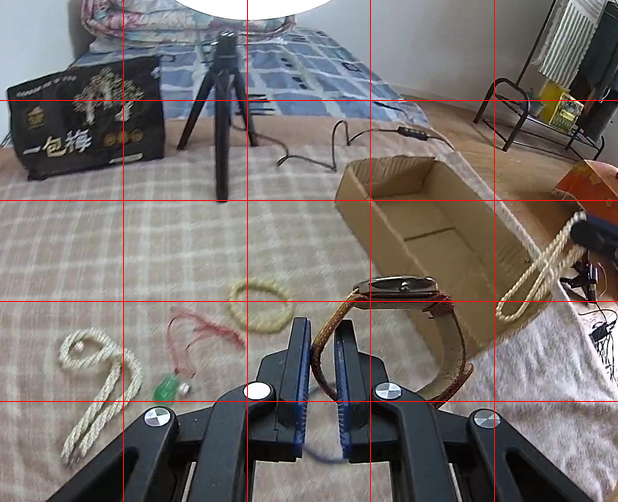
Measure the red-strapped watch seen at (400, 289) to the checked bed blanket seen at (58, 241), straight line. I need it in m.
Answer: Best guess: 0.364 m.
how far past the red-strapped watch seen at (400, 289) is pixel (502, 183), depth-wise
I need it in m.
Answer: Around 1.170 m, I think.
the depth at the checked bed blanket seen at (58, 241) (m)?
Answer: The checked bed blanket seen at (58, 241) sits about 0.285 m away.
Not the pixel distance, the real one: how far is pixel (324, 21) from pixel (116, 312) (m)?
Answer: About 1.599 m apart.
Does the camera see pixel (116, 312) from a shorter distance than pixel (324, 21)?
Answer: yes
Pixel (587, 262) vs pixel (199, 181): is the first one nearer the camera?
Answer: no
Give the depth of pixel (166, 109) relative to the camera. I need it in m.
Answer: 0.522 m, roughly.
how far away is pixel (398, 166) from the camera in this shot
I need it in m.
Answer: Looks like 0.410 m.
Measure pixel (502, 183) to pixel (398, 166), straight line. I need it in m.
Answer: roughly 1.187 m
